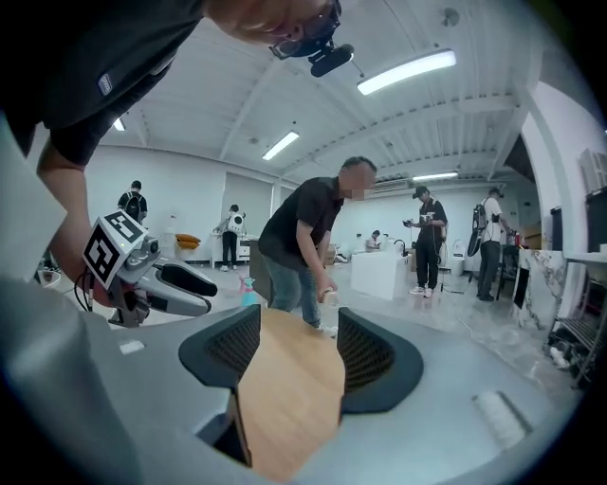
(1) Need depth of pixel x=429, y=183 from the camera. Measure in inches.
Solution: About 127.4 inches
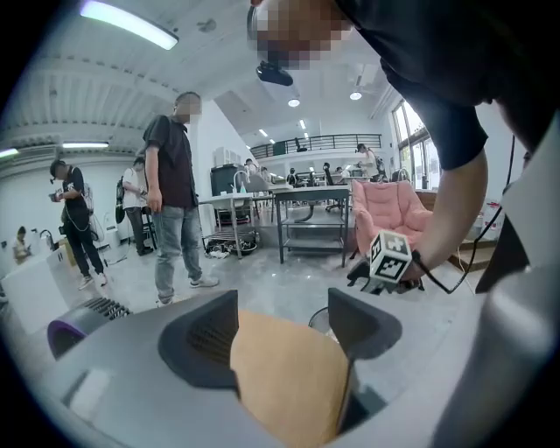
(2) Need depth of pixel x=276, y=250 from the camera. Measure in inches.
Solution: About 60.9 inches
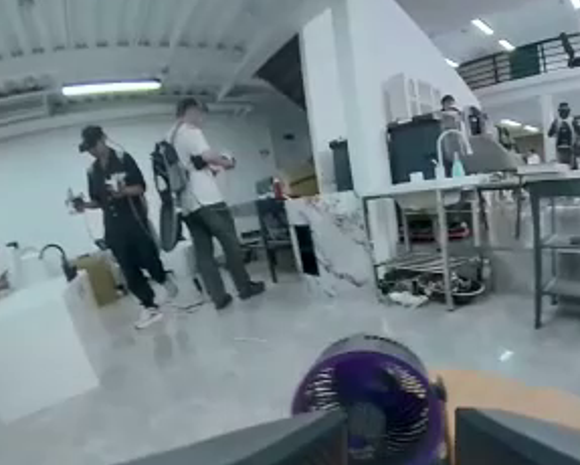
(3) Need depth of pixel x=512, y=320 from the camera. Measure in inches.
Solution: About 47.4 inches
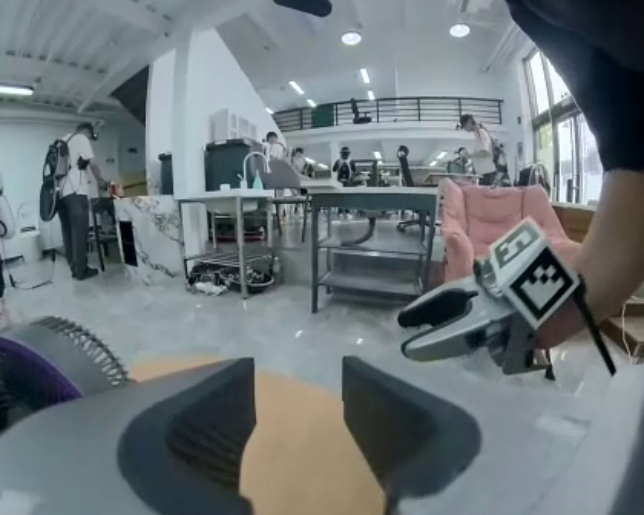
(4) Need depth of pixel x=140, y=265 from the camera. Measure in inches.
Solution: About 65.4 inches
